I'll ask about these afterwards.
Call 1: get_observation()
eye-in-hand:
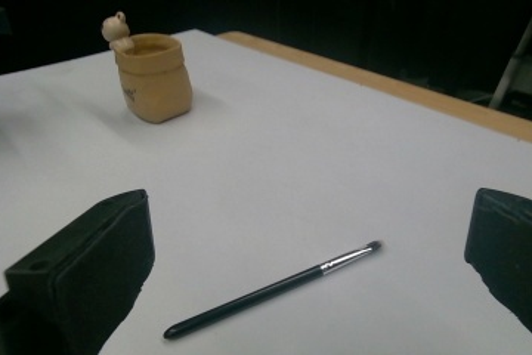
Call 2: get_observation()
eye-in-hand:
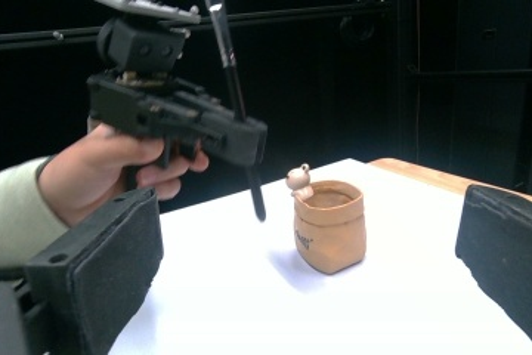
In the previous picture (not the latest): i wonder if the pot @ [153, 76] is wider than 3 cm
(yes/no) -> yes
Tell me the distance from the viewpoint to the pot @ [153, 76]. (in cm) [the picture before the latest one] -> Depth: 33.2 cm.
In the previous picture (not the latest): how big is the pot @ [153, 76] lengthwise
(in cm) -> Roughly 10.4 cm.
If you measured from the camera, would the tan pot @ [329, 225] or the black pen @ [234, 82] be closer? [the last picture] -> The black pen sits closer.
